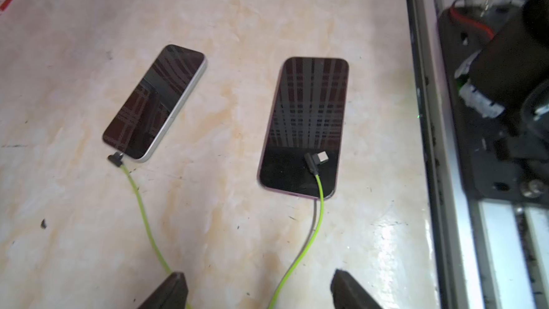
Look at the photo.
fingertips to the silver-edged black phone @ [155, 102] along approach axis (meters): 0.20
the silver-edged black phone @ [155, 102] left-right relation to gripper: left
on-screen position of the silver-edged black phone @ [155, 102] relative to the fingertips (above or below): above
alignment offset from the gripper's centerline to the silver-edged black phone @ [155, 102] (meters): 0.12 left; 0.04 up
